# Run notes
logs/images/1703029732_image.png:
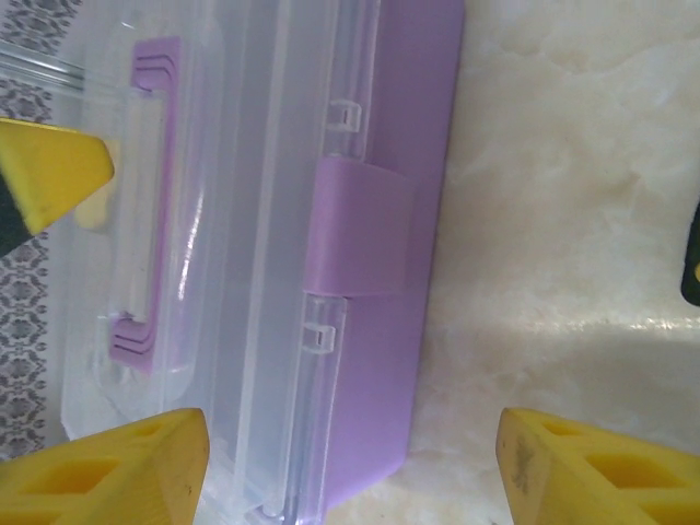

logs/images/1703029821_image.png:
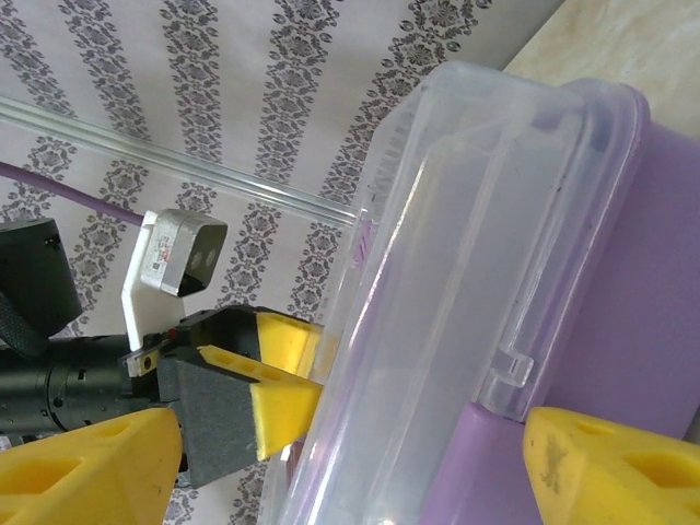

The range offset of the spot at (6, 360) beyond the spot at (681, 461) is 0.167 m.
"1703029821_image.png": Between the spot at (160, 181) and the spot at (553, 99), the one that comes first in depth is the spot at (553, 99).
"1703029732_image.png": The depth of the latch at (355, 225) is 0.155 m.
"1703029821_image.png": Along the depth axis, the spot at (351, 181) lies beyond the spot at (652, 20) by 0.543 m.
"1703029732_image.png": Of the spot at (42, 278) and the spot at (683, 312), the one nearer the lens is the spot at (683, 312).
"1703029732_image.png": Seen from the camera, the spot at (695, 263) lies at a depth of 0.133 m.
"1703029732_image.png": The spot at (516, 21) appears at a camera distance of 0.189 m.
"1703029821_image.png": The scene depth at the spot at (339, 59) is 0.512 m.
